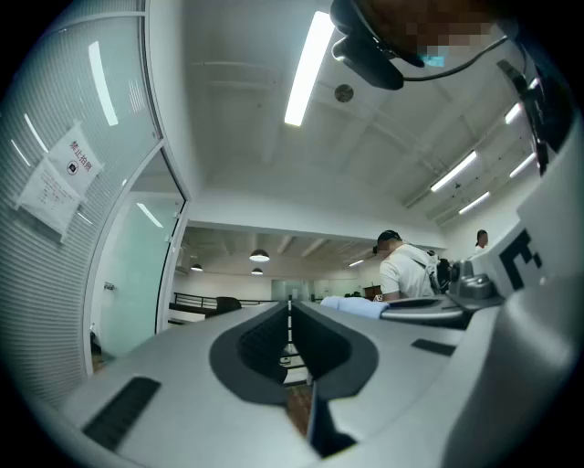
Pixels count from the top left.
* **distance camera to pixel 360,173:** 2.92 meters
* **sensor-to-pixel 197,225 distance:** 1.88 meters
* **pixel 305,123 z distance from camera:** 2.00 meters
